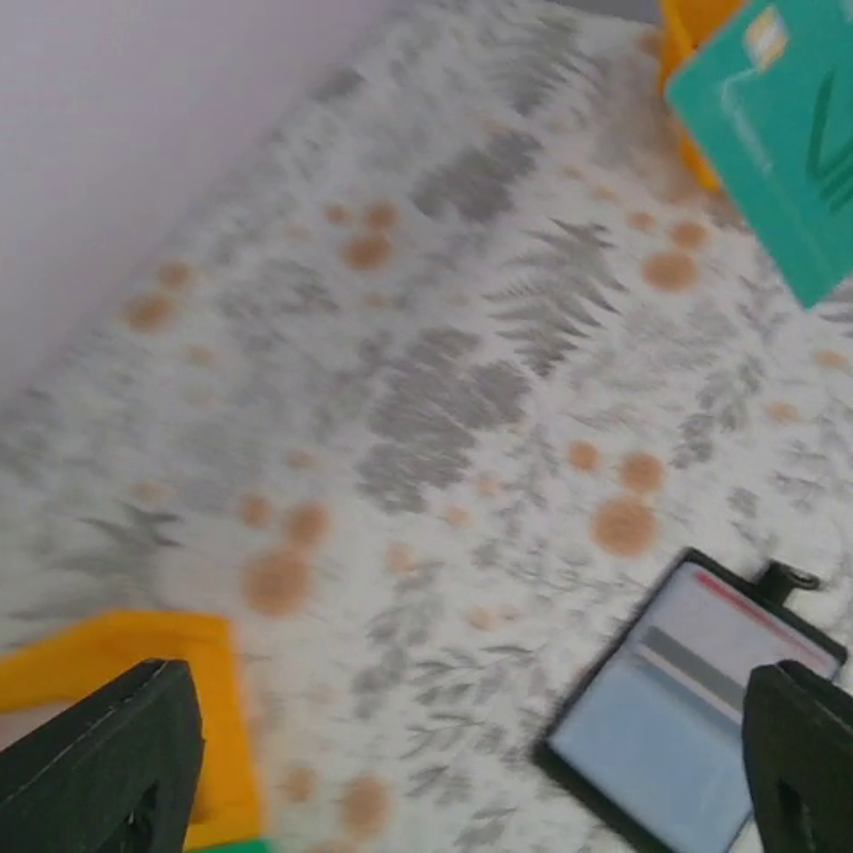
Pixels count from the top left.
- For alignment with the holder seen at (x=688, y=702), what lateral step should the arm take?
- right: 11.8 cm
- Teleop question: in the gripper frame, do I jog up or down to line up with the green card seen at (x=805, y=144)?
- up
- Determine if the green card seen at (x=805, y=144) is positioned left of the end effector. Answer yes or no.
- no
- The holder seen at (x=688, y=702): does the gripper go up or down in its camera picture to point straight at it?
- down
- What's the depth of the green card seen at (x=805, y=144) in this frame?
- 19.8 cm
